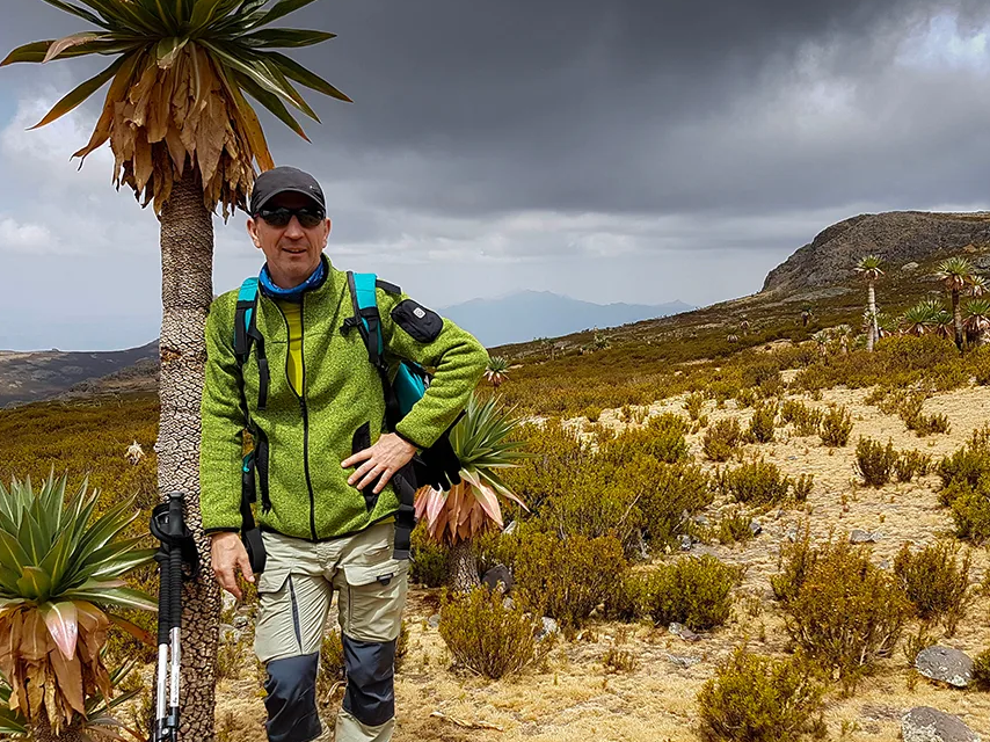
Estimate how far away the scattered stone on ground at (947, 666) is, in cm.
443.0
